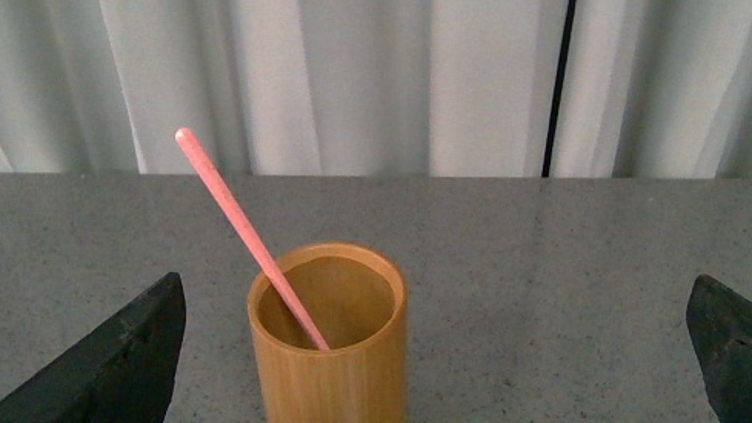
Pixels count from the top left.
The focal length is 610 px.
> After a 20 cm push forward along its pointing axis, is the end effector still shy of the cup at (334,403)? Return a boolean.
False
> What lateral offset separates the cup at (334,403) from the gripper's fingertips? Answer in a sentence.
To line the gripper up with the cup at (334,403), it needs to move 0.028 m to the left.
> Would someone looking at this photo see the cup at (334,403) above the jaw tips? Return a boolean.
False.
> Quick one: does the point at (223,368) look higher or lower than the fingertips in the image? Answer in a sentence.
The point at (223,368) is lower in the image.
